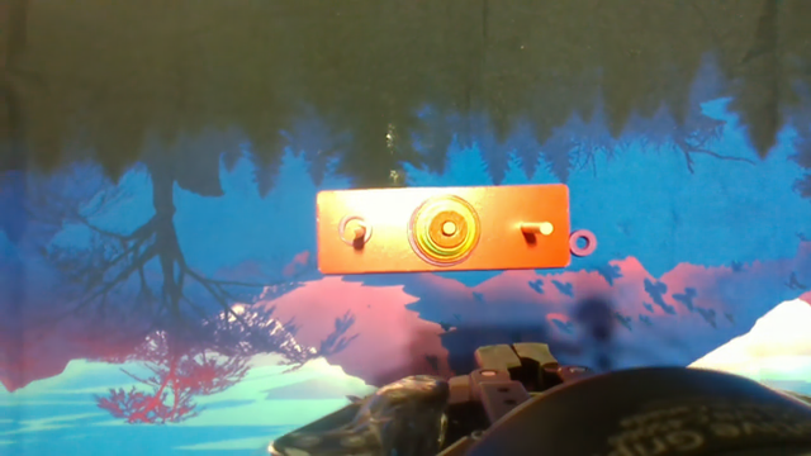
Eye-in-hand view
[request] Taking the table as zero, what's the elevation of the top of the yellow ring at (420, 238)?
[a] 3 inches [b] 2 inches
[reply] b
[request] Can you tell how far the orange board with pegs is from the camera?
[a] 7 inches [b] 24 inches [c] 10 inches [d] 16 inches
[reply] d
